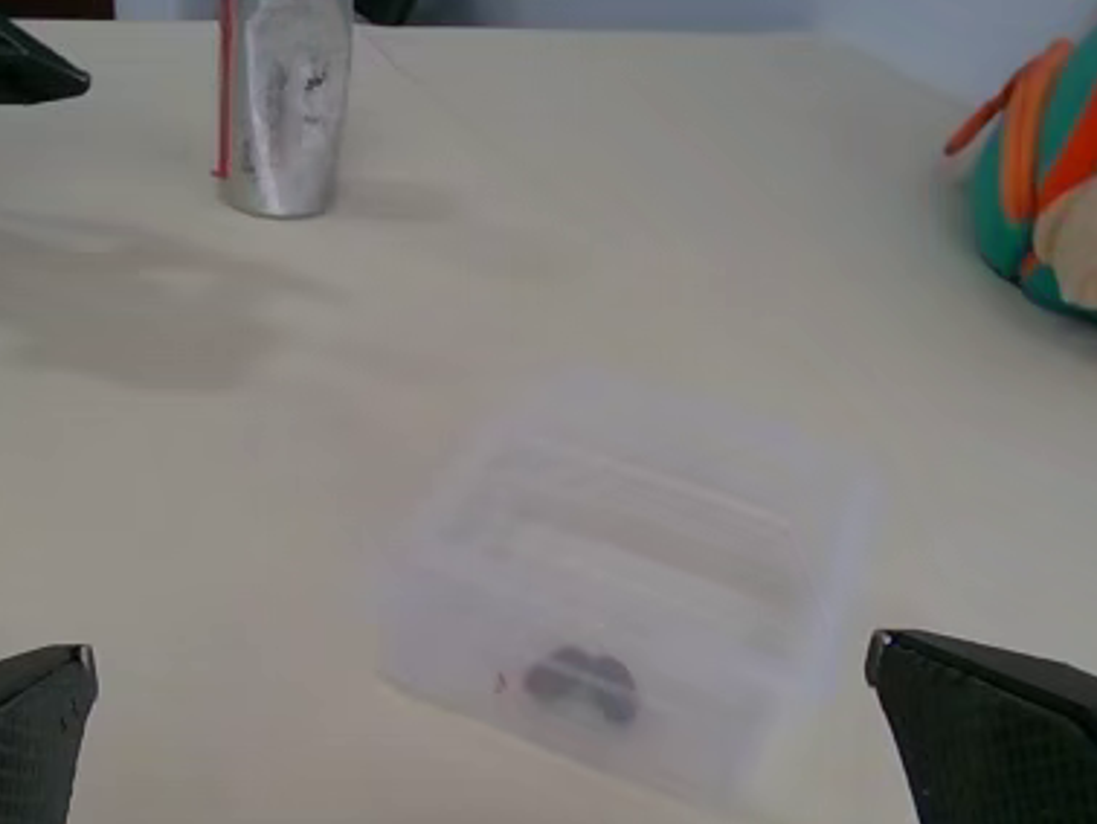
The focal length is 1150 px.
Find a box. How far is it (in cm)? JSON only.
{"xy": [628, 573], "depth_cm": 32.3}
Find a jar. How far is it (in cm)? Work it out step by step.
Position in the image: (280, 68)
Edge pixels: (219, 58), (349, 68)
Span in pixels = sqrt((349 - 219)^2 + (68 - 58)^2) = 130 px
Real span: about 5.2 cm
Depth = focal length * real span / span in pixels = 1150 * 5.2 / 130 = 46.0 cm
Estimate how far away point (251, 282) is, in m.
0.437
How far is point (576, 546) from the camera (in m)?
0.329
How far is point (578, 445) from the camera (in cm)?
37.1
